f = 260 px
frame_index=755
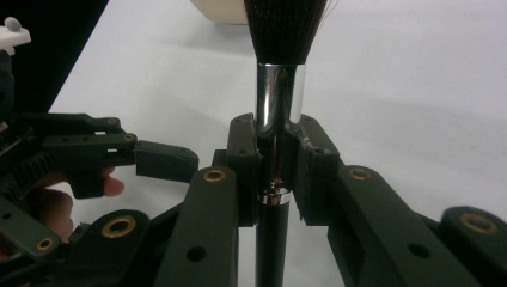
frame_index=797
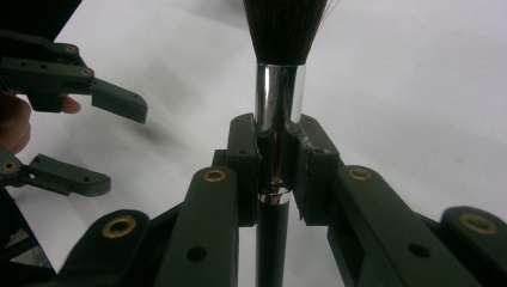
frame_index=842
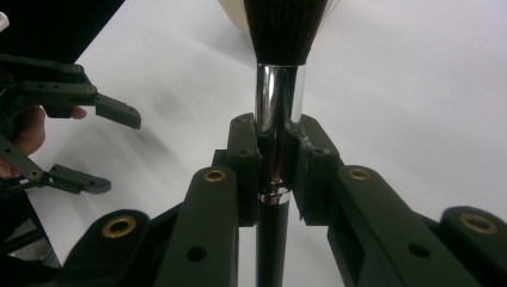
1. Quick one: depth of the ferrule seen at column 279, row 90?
8.5 centimetres
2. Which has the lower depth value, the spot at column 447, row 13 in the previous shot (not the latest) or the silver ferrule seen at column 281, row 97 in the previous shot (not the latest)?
The silver ferrule seen at column 281, row 97 in the previous shot (not the latest)
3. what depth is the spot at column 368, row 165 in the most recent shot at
17.9 centimetres
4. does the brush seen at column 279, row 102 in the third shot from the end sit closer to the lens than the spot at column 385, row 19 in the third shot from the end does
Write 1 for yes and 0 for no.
1
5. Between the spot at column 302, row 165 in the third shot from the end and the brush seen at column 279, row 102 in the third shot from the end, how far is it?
2.2 centimetres
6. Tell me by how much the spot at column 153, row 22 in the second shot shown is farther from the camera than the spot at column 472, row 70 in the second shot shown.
14.7 centimetres
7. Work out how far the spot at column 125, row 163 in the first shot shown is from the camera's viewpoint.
16.5 centimetres
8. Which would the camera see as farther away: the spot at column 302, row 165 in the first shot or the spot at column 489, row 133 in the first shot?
The spot at column 489, row 133 in the first shot
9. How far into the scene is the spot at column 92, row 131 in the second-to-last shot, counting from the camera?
27.6 centimetres
